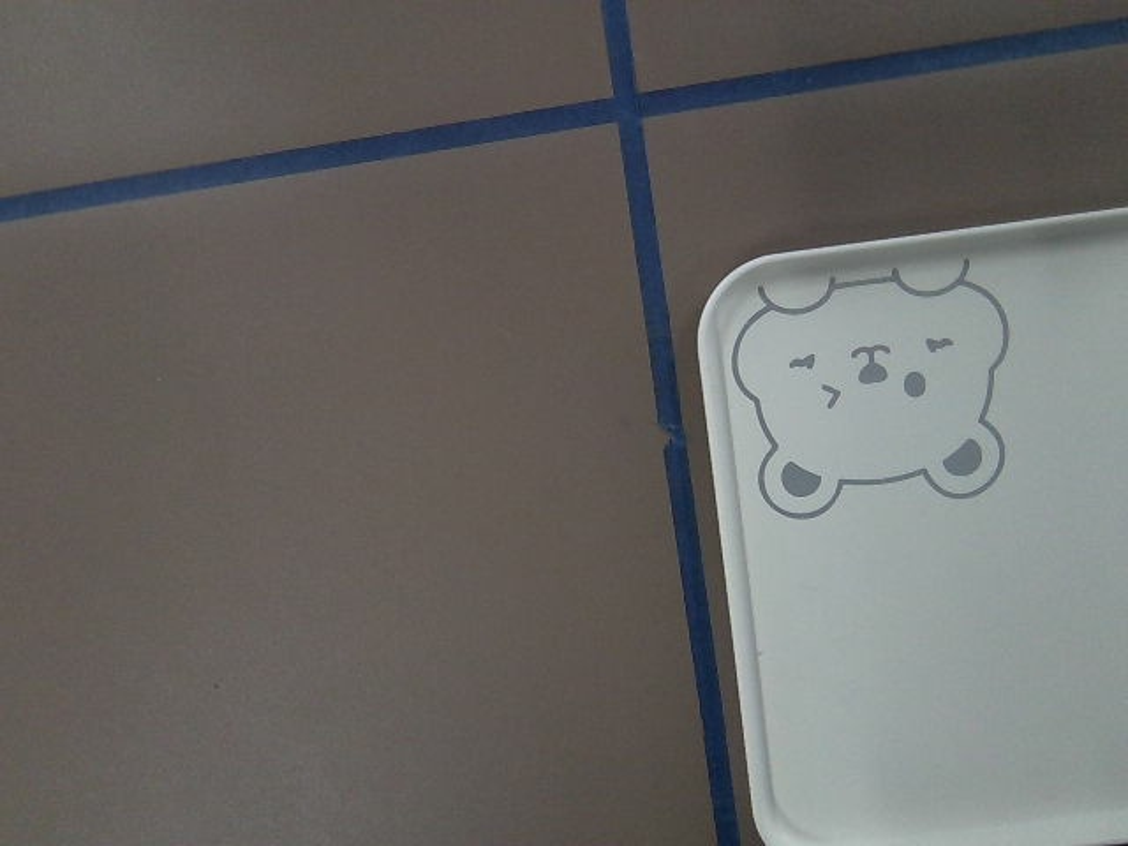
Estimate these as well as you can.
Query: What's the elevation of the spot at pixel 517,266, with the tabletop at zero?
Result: Its height is 0.0cm.
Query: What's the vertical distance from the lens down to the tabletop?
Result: The camera is at 34.5cm.
